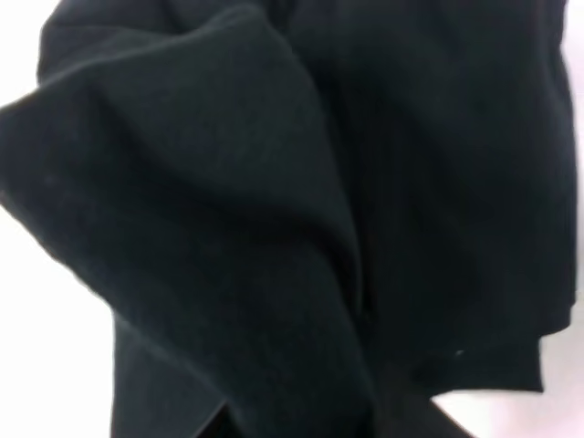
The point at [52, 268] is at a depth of 0.24 m.
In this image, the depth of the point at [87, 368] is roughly 0.25 m.
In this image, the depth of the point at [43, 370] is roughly 0.25 m.
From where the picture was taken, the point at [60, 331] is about 0.25 m away.
